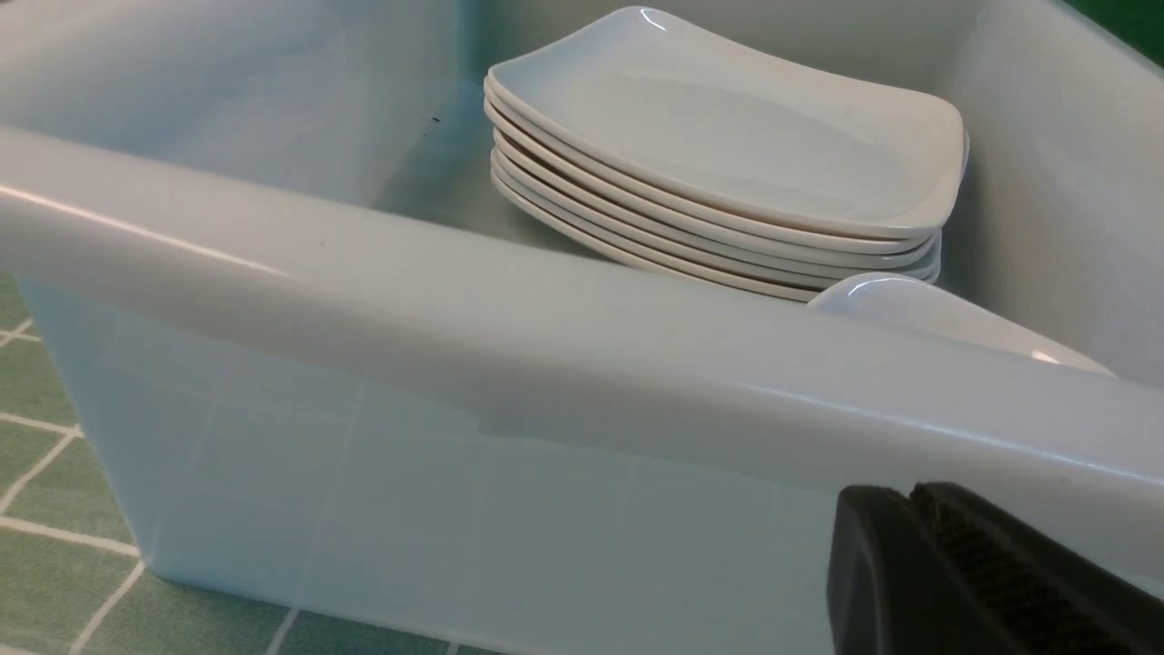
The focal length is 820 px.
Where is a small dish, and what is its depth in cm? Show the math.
Position in the image: (806, 148)
Edges: (520, 57), (956, 193)
Apparent size = sqrt((956 - 520)^2 + (193 - 57)^2) = 457 px
True size: about 24.0 cm
Depth = focal length * true size / apparent size = 820 * 24.0 / 457 = 43.1 cm
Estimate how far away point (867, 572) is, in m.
0.099
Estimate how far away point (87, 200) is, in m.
0.140
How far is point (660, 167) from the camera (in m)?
0.401
